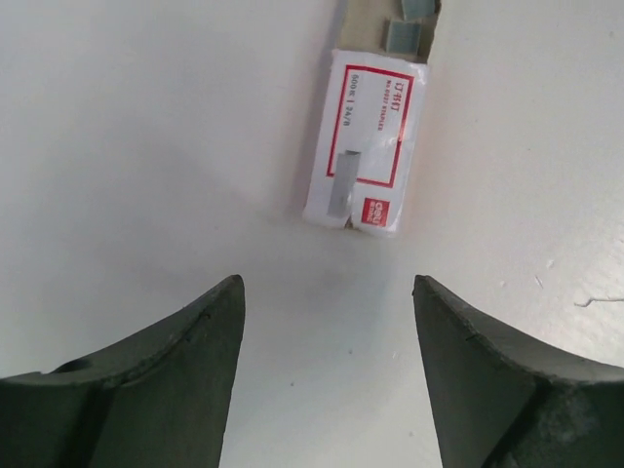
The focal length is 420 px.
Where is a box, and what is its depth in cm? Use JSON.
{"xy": [375, 93], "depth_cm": 15.7}
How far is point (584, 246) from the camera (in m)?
0.161
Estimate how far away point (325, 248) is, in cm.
18.1
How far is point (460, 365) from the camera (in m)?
0.095
